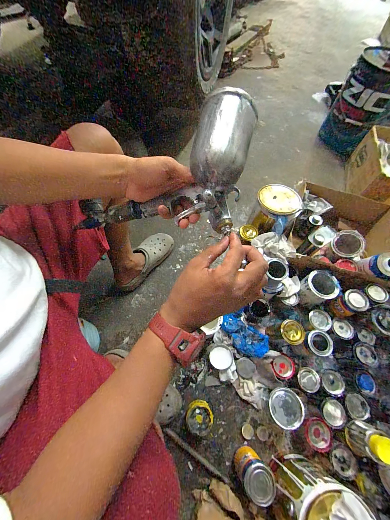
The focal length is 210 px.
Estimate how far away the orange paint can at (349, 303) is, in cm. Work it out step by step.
Endpoints: (329, 308), (367, 297)
Physical size ≈ 13.8 cm
Size in the image = sqrt((367 - 329)^2 + (308 - 297)^2) = 40 px
Depth = focal length * physical size / size in the image = 210 * 13.8 / 40 = 72.5 cm
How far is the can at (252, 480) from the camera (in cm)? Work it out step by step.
Endpoints: (241, 446), (269, 506)
Physical size ≈ 17.3 cm
Size in the image = sqrt((269 - 241)^2 + (506 - 446)^2) = 66 px
Depth = focal length * physical size / size in the image = 210 * 17.3 / 66 = 55.0 cm
